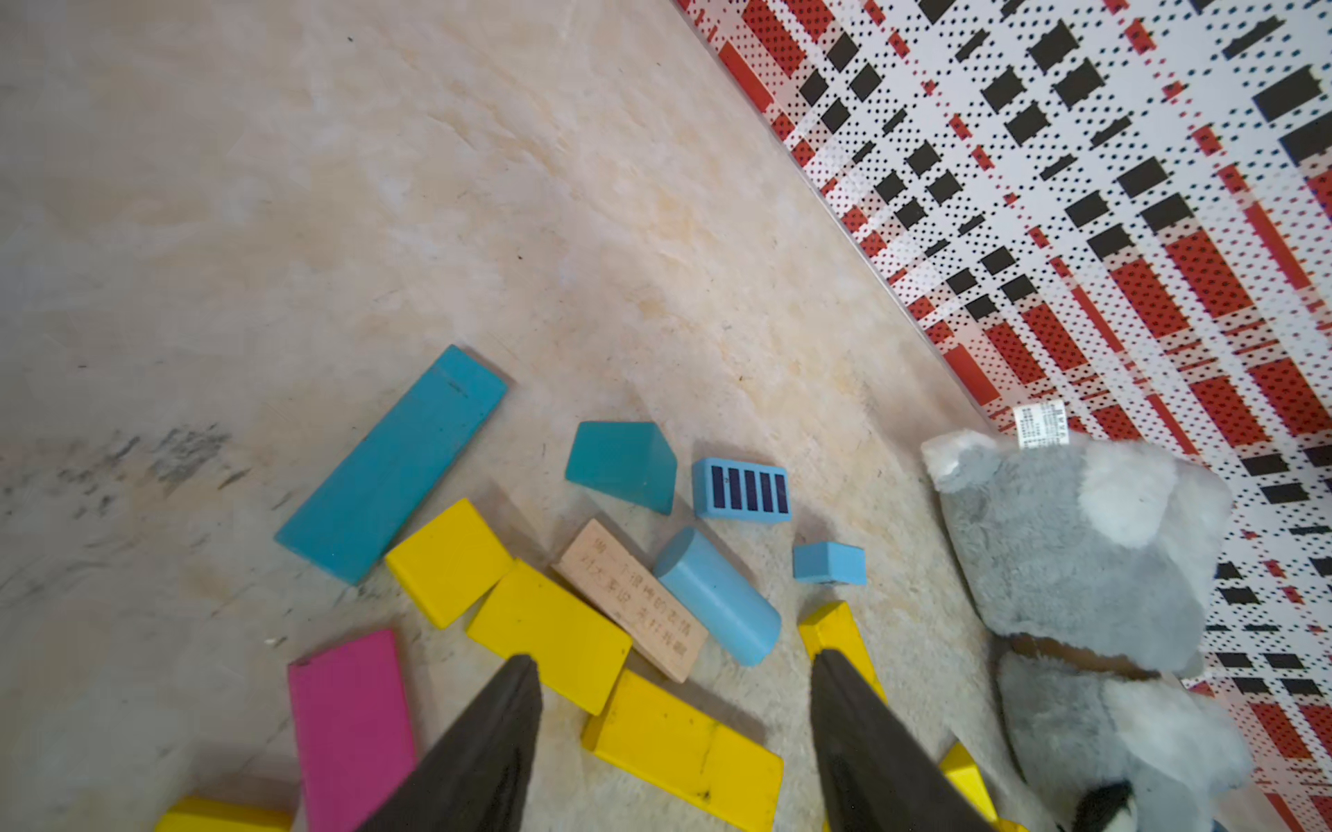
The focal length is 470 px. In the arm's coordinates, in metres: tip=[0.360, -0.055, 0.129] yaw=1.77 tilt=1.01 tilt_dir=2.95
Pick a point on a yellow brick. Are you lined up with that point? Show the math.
Yellow brick: pixel (549, 632)
Spot straight below the gripper: (521, 659)
Error right in the picture: about 0.006 m
Error up in the picture: about 0.009 m
Picture right, in the arm's axes = (cos(yaw), sin(yaw)) = (cos(1.77), sin(1.77)) = (-0.198, 0.980)
Picture up, in the arm's axes = (-sin(yaw), cos(yaw)) = (-0.980, -0.198)
Move = error right * picture right + error up * picture up = 0.006 * (-0.198, 0.980) + 0.009 * (-0.980, -0.198) = (-0.010, 0.004) m
New position = tip + move = (0.360, -0.055) + (-0.010, 0.004) = (0.350, -0.051) m
Distance to move = sqrt((-0.010)^2 + 0.004^2) = 0.011 m
Lined up (within 0.02 m)? 0.011 < 0.02, so yes
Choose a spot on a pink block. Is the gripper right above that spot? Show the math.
Pink block: pixel (348, 719)
Spot straight below the gripper: (521, 659)
Error right in the picture: about -0.055 m
Error up in the picture: about -0.014 m
Picture right, in the arm's axes = (cos(yaw), sin(yaw)) = (cos(1.77), sin(1.77)) = (-0.198, 0.980)
Picture up, in the arm's axes = (-sin(yaw), cos(yaw)) = (-0.980, -0.198)
Move = error right * picture right + error up * picture up = -0.055 * (-0.198, 0.980) + (-0.014) * (-0.980, -0.198) = (0.025, -0.051) m
New position = tip + move = (0.360, -0.055) + (0.025, -0.051) = (0.385, -0.106) m
Distance to move = sqrt(0.025^2 + (-0.051)^2) = 0.057 m
Lined up (within 0.02 m)? 0.057 >= 0.02, so no
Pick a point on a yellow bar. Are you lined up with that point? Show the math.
Yellow bar: pixel (681, 750)
Spot straight below the gripper: (521, 659)
Error right in the picture: about 0.065 m
Error up in the picture: about -0.032 m
Picture right, in the arm's axes = (cos(yaw), sin(yaw)) = (cos(1.77), sin(1.77)) = (-0.198, 0.980)
Picture up, in the arm's axes = (-sin(yaw), cos(yaw)) = (-0.980, -0.198)
Move = error right * picture right + error up * picture up = 0.065 * (-0.198, 0.980) + (-0.032) * (-0.980, -0.198) = (0.018, 0.070) m
New position = tip + move = (0.360, -0.055) + (0.018, 0.070) = (0.378, 0.015) m
Distance to move = sqrt(0.018^2 + 0.070^2) = 0.072 m
Lined up (within 0.02 m)? 0.072 >= 0.02, so no
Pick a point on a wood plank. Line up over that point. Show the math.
Wood plank: pixel (633, 601)
Spot straight below the gripper: (521, 659)
Error right in the picture: about 0.041 m
Error up in the picture: about 0.020 m
Picture right, in the arm's axes = (cos(yaw), sin(yaw)) = (cos(1.77), sin(1.77)) = (-0.198, 0.980)
Picture up, in the arm's axes = (-sin(yaw), cos(yaw)) = (-0.980, -0.198)
Move = error right * picture right + error up * picture up = 0.041 * (-0.198, 0.980) + 0.020 * (-0.980, -0.198) = (-0.028, 0.036) m
New position = tip + move = (0.360, -0.055) + (-0.028, 0.036) = (0.332, -0.019) m
Distance to move = sqrt((-0.028)^2 + 0.036^2) = 0.046 m
Lined up to begin with (within 0.02 m)? 0.046 >= 0.02, so no
